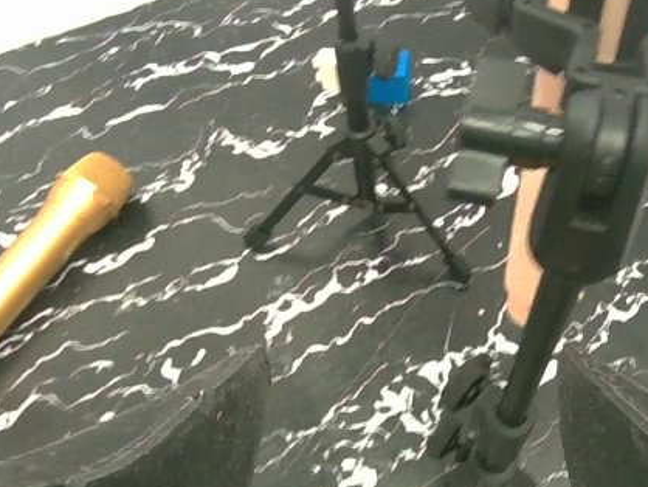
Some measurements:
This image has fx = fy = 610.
**Distance of the golden-brown microphone at (90, 193) from the lens? Roughly is fine.**
Around 439 mm.

**Figure out whether the golden-brown microphone at (90, 193) lies left or right of the hand.**
Going by the photo, left.

